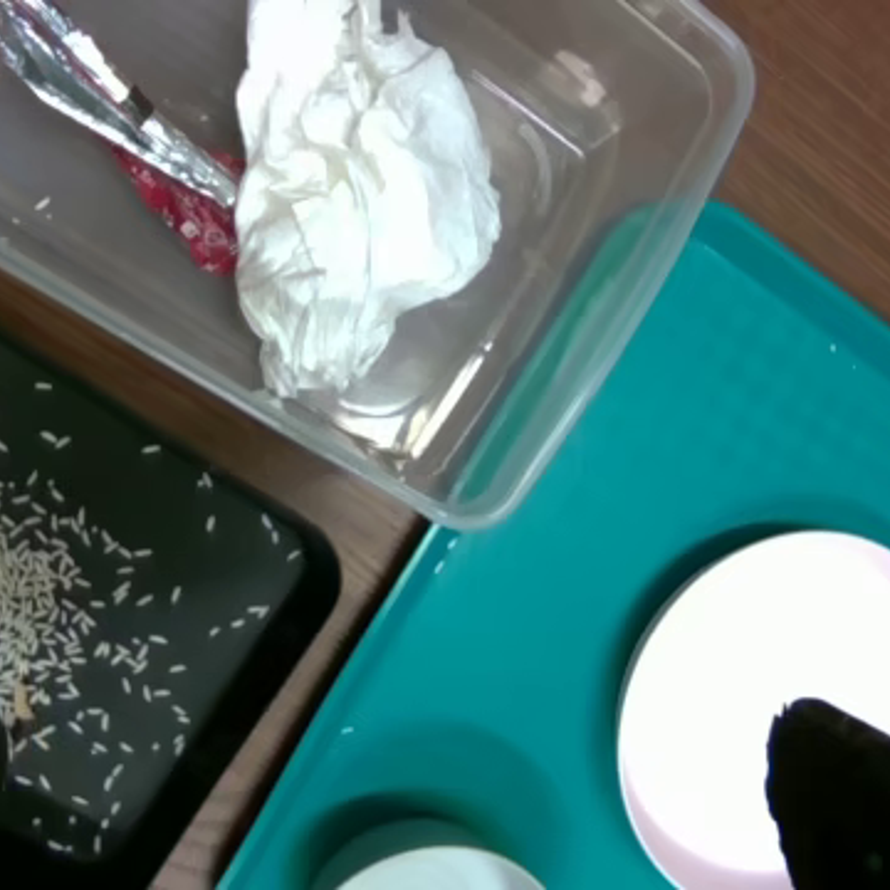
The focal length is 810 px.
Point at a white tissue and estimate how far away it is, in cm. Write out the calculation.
Position in the image: (369, 199)
Endpoints: (241, 199), (495, 199)
Span in pixels = 495 - 241 = 254 px
Real span: about 9.8 cm
Distance = focal length * real span / span in pixels = 810 * 9.8 / 254 = 31.3 cm
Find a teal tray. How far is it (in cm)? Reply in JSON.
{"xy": [775, 421], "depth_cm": 38.5}
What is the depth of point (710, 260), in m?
0.373
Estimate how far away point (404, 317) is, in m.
0.344
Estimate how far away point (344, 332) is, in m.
0.308
